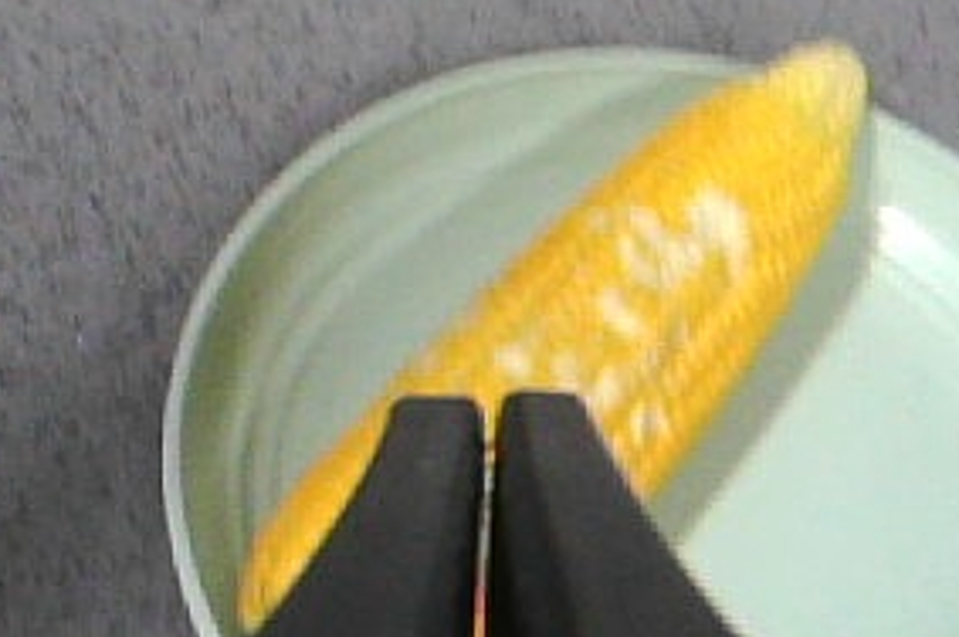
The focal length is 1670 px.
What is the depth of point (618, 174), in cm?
33.9
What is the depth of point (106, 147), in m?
0.387
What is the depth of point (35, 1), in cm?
41.5
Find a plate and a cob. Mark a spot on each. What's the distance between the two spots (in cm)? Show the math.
Plate: at (936, 509), depth ~ 34.1 cm
Cob: at (648, 296), depth ~ 31.2 cm
Offset in the image plane ~ 7.6 cm
Depth offset = 34.1 - 31.2 = 2.9 cm
Straight-line distance = sqrt(offset in the image plane**2 + depth offset**2) = sqrt(7.6**2 + 2.9**2) = 8.1 cm
